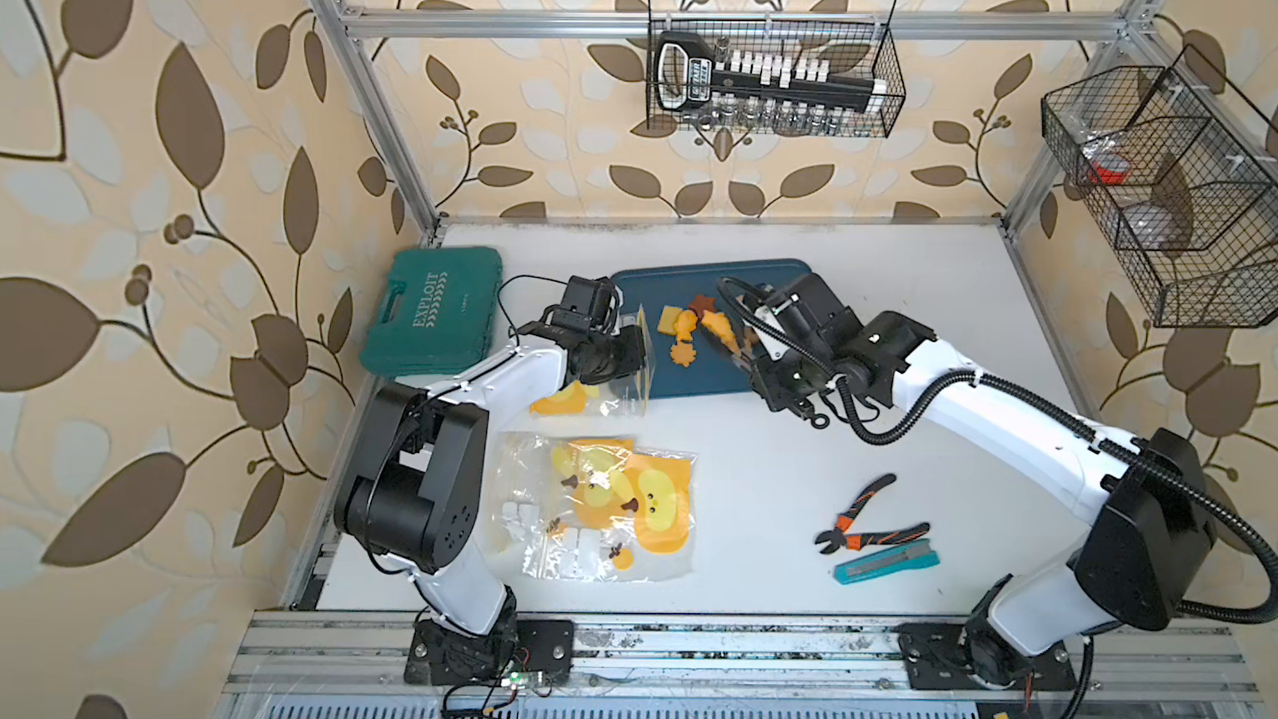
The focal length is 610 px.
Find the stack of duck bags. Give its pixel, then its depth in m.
(588, 509), 0.854 m
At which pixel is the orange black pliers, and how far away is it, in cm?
(841, 536), 83.9 cm
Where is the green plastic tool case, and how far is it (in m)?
(438, 306), 1.036 m
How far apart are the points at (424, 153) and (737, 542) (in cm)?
87.8
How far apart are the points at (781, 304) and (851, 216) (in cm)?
68.6
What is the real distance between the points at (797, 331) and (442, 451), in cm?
35.7
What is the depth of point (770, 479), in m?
0.888
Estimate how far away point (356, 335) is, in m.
1.013
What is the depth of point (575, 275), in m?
0.761
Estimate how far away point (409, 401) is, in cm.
49.3
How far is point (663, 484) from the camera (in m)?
0.875
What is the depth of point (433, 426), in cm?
51.7
